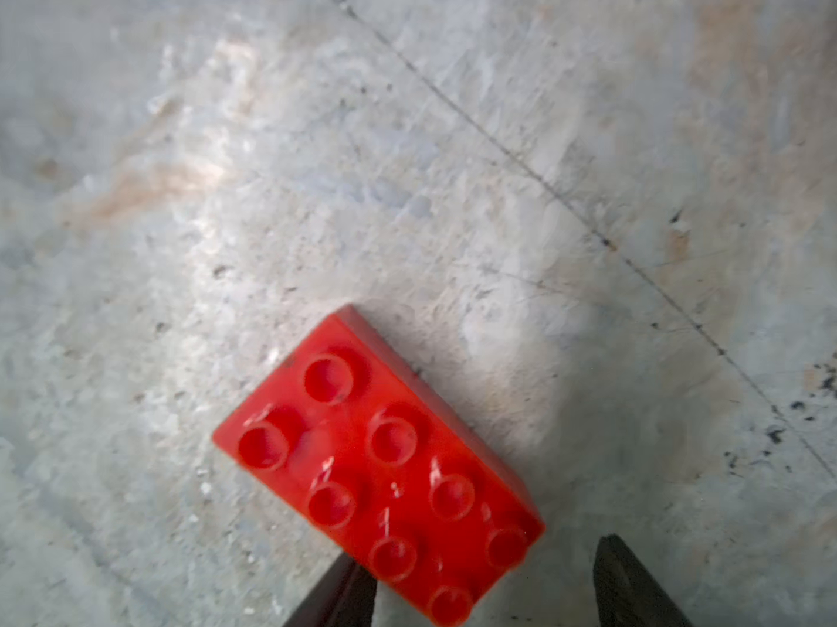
Identify whether the end effector should move up or down in the wrist image to point at the red brick located at 379,473.
Answer: Up
Tell me how far into the scene the red brick located at 379,473 sits, measured from the camera. Round it.
Answer: 0.08 m
Checking alignment with the red brick located at 379,473: does the arm go left or right?
Answer: Left
